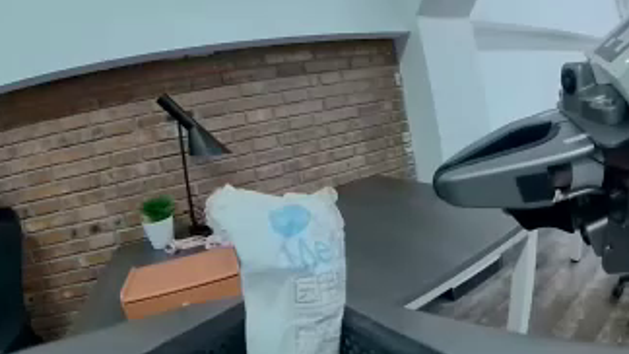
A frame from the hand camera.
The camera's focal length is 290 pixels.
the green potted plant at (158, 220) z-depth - 96.6 cm
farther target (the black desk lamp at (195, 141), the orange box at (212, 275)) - the black desk lamp
